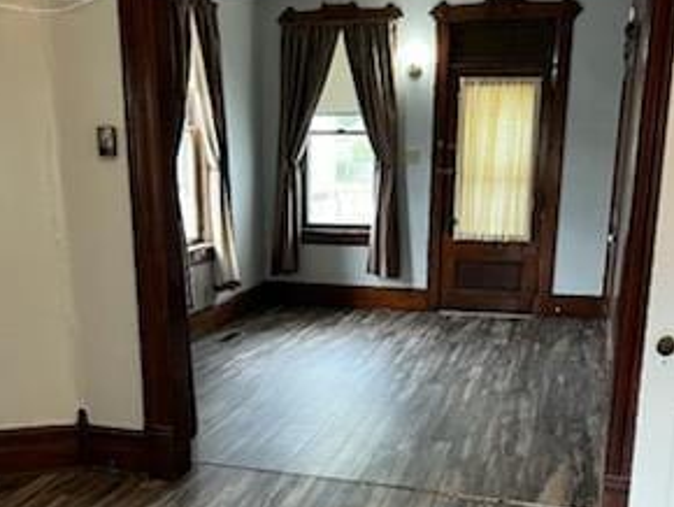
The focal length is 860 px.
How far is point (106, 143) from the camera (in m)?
3.695
